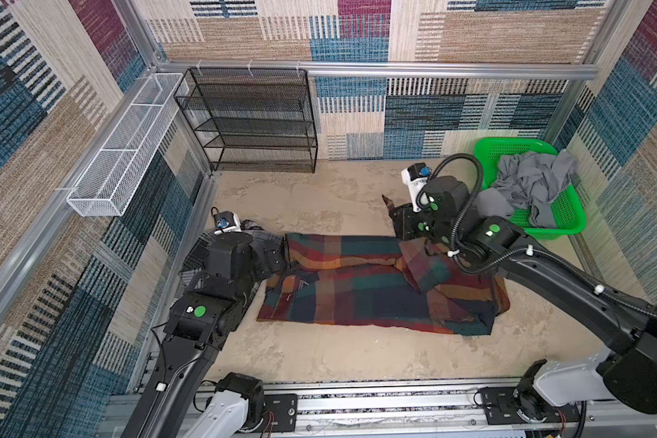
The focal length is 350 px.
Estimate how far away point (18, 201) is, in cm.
57.5
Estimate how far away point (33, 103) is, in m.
0.603
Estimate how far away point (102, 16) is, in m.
0.772
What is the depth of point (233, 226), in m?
0.631
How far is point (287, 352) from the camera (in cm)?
84.0
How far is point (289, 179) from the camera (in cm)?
119.4
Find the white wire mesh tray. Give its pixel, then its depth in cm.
(109, 185), 71.7 cm
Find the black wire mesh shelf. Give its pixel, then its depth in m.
(247, 119), 1.130 m
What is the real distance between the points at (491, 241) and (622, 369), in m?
0.219
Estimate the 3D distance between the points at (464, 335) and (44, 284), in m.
0.873
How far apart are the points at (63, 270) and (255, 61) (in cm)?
65.2
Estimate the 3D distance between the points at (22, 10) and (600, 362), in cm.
107.4
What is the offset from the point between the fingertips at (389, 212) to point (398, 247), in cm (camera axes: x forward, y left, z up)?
-0.9, -1.9, -7.6
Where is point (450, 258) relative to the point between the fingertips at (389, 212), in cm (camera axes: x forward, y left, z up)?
-21.0, -8.3, -6.5
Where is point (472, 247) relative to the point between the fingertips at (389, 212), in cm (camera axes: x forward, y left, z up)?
-22.9, -11.2, -4.4
